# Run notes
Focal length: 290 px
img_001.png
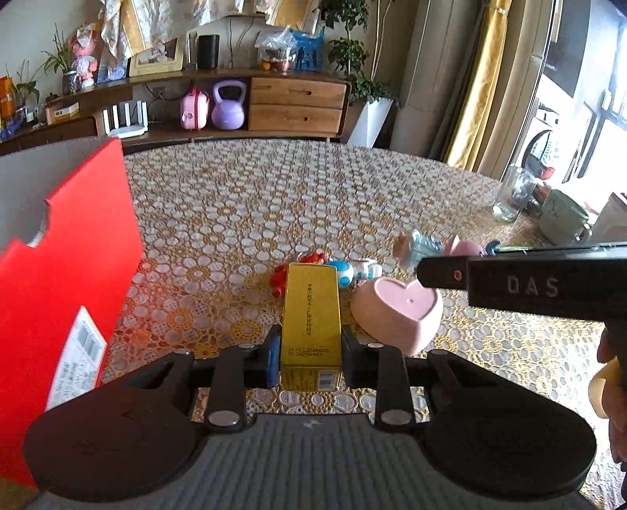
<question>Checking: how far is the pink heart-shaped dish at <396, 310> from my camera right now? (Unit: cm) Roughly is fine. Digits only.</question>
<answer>19</answer>
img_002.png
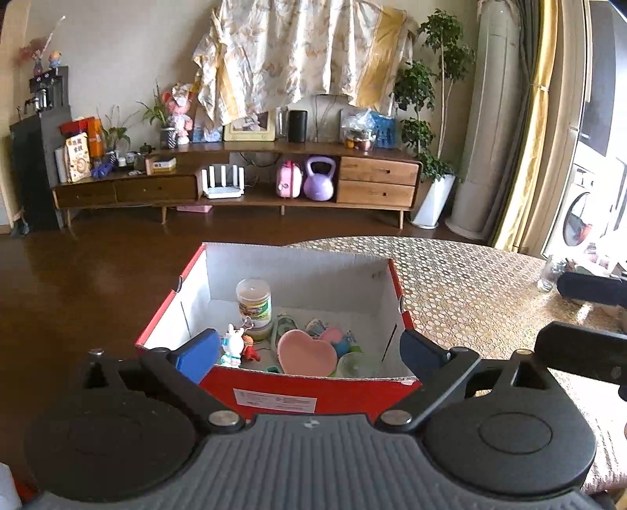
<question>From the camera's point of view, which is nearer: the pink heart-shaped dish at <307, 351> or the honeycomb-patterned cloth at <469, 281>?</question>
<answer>pink heart-shaped dish</answer>
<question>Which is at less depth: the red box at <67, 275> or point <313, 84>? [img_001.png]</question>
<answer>red box at <67, 275></answer>
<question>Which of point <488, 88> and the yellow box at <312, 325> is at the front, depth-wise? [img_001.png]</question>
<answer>yellow box at <312, 325></answer>
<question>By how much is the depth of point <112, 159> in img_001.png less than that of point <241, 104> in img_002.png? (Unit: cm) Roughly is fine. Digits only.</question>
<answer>147</answer>
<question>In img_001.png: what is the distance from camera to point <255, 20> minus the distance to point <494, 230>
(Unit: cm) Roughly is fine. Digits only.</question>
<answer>90</answer>
